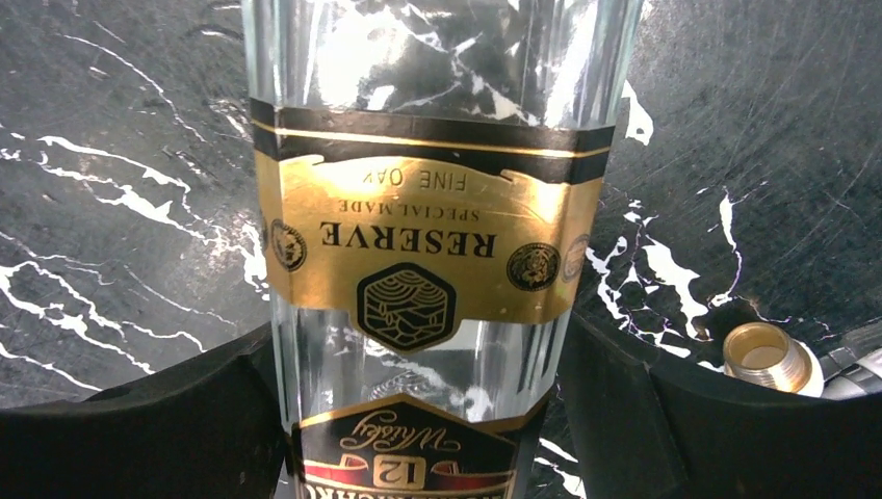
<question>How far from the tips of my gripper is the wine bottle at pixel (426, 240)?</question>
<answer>roughly 7.5 cm</answer>
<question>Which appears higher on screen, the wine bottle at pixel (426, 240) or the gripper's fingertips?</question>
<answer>the wine bottle at pixel (426, 240)</answer>
